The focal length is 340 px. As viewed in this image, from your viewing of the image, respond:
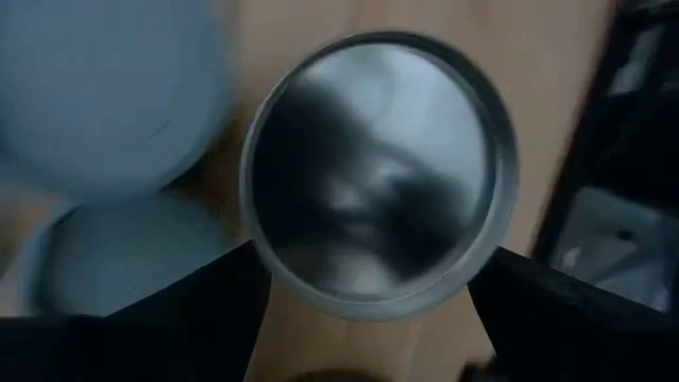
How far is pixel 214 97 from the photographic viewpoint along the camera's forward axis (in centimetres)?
8.5

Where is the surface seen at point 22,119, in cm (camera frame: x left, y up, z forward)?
(7.2, 1.7, 7.6)

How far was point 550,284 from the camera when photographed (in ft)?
0.238

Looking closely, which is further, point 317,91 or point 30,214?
point 30,214

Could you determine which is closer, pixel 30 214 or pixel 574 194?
pixel 30 214

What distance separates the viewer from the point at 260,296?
0.309ft

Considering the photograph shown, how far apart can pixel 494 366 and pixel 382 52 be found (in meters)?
0.231

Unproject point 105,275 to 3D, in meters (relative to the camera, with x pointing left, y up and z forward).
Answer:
(0.077, -0.026, 0.110)

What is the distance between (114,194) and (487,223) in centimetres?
9.2

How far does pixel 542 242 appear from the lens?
0.709ft

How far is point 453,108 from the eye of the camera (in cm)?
7.7

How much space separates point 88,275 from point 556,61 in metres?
0.247

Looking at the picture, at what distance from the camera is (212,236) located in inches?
4.62

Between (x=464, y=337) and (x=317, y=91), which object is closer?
(x=317, y=91)

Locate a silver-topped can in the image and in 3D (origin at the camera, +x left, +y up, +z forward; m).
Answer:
(378, 174), at (-0.008, 0.005, 0.078)

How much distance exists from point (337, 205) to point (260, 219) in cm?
1.8

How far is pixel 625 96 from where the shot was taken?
19.9 cm

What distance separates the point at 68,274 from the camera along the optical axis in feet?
0.352
